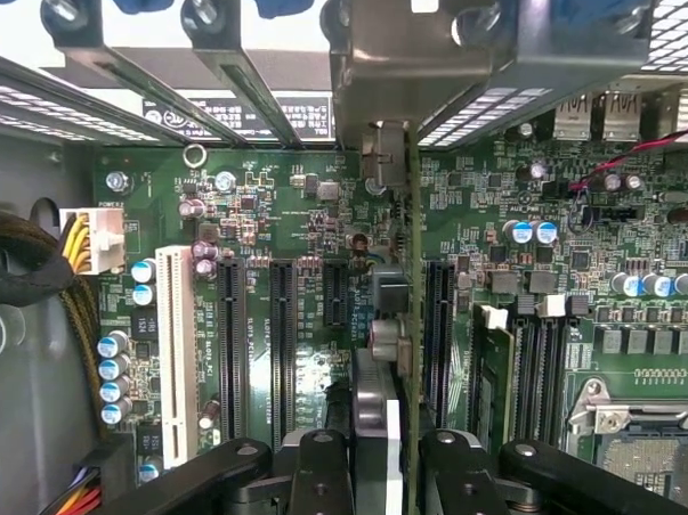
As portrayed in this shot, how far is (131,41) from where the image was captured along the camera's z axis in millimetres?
68

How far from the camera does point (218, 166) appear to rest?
17.3 centimetres

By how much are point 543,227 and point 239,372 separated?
131 millimetres

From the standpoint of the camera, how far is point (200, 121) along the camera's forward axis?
13.0 cm

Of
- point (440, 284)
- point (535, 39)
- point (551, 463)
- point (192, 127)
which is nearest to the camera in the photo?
point (535, 39)

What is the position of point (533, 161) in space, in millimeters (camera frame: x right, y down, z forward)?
(74, -38, 174)

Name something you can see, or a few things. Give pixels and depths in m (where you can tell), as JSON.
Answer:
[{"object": "gpu", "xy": [394, 323]}, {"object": "green motherboard", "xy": [623, 264], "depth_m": 0.179}]

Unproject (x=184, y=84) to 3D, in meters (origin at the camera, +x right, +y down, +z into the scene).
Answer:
(-0.032, -0.035, 0.090)

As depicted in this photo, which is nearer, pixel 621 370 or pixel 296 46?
pixel 296 46

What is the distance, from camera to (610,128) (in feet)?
0.519

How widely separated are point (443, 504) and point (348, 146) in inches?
4.86

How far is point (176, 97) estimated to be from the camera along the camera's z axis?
0.100m

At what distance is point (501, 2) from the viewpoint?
0.063m

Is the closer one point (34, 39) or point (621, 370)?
point (34, 39)

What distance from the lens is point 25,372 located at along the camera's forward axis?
15.0 centimetres

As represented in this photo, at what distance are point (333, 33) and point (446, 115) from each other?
4.7 cm

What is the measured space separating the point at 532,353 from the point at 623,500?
4.04 inches

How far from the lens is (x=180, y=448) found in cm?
17.3
